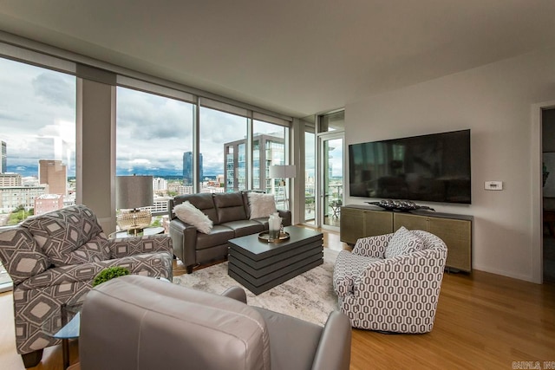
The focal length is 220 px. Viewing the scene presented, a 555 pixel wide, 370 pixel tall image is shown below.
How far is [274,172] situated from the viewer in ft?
15.1

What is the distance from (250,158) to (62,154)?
2.89 m

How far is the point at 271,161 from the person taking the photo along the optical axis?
5.25 metres

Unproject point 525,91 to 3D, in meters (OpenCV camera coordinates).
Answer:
(2.87, -1.08, 2.59)

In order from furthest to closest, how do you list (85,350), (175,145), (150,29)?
1. (175,145)
2. (150,29)
3. (85,350)

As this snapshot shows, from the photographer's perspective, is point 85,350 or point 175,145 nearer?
point 85,350

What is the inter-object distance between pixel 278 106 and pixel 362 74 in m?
1.88

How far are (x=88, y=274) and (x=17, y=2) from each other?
2.37 metres

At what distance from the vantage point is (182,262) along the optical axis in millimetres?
2777

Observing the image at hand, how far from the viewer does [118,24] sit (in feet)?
7.05

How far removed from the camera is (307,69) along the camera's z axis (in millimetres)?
2980

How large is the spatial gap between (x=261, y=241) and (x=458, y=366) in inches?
73.2

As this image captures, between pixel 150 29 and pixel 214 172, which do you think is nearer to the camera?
pixel 150 29

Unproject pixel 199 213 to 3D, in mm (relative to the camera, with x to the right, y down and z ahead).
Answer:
(-1052, 383, 2996)

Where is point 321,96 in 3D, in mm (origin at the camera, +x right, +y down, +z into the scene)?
(781, -1578, 3988)

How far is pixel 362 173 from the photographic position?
156 inches

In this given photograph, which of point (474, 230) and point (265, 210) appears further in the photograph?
point (265, 210)

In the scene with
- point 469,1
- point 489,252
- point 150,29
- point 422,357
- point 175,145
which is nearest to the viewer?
point 422,357

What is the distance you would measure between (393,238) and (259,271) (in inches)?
53.5

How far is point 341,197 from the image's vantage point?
15.5 ft

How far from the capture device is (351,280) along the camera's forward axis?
1.81 meters

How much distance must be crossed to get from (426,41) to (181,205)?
11.2 ft

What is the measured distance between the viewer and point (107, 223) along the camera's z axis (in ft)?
9.99
